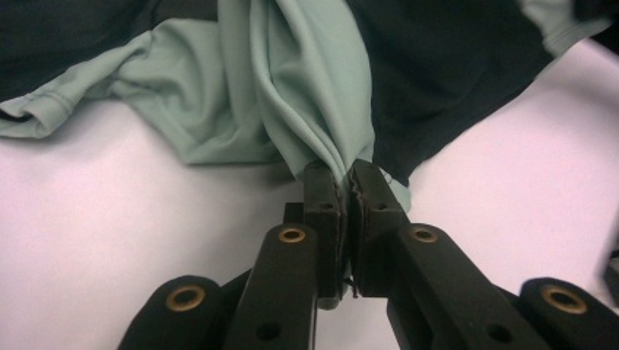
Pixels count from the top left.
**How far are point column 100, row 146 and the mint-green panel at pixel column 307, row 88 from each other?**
approx. 0.113 metres

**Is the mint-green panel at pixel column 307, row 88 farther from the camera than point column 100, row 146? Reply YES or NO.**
NO

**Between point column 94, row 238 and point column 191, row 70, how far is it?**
approx. 0.096 metres

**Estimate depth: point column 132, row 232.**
approx. 0.135 metres

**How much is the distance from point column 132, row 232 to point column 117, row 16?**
approx. 0.155 metres

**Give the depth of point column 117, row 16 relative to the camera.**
approx. 0.206 metres

